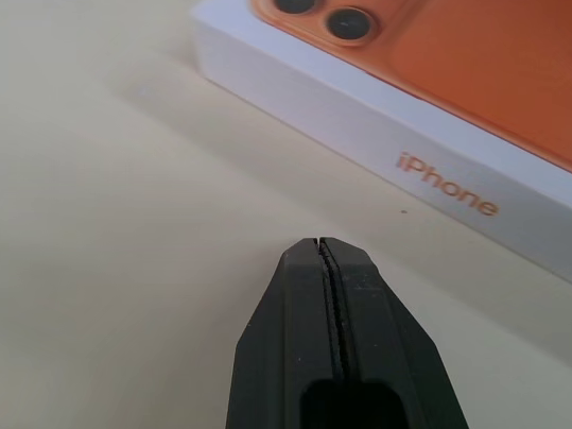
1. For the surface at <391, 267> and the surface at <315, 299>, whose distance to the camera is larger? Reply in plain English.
I think the surface at <391, 267>.
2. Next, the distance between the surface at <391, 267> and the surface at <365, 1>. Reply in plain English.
They're about 7.2 cm apart.
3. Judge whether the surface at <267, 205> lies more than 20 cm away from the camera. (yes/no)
no
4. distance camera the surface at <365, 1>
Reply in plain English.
Approximately 11.3 cm.
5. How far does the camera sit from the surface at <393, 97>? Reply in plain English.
I'd estimate 10.0 cm.
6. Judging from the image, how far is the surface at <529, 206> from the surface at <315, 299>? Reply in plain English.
Roughly 5.9 cm in a straight line.
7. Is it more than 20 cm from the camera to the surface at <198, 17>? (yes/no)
no
